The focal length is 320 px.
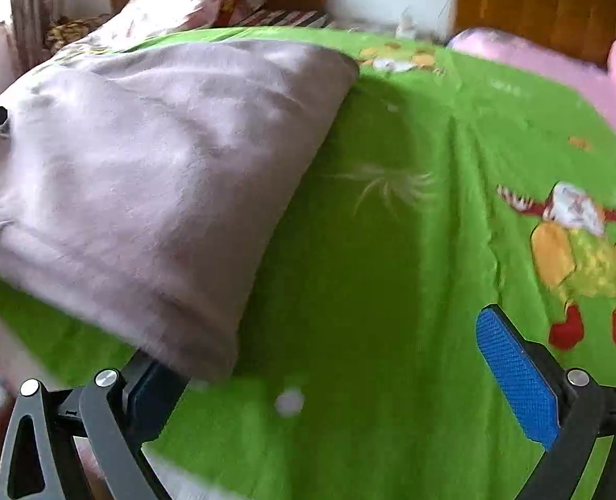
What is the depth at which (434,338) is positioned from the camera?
0.415 ft

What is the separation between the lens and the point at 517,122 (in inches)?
9.60

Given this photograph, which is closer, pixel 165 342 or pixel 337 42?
pixel 165 342

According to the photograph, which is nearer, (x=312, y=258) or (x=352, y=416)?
(x=352, y=416)

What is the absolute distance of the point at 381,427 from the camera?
104 mm

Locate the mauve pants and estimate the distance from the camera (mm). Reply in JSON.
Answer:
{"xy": [150, 167], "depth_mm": 117}

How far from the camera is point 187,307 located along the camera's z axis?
0.298 ft

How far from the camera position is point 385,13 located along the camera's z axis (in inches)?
47.89

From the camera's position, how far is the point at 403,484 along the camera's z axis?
8.9 centimetres

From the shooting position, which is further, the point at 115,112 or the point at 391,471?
the point at 115,112

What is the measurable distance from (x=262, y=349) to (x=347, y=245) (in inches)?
2.62

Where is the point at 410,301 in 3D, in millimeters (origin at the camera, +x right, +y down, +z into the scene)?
(46, 24, 138)

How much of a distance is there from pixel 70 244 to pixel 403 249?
14.7 cm

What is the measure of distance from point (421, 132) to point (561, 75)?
96.0cm

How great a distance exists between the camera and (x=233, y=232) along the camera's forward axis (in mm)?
115

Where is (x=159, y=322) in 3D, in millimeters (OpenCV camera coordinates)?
(-43, 21, 84)

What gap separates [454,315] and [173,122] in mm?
159

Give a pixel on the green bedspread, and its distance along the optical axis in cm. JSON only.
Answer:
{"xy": [394, 271], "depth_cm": 14.9}

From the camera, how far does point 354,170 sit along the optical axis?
0.19m
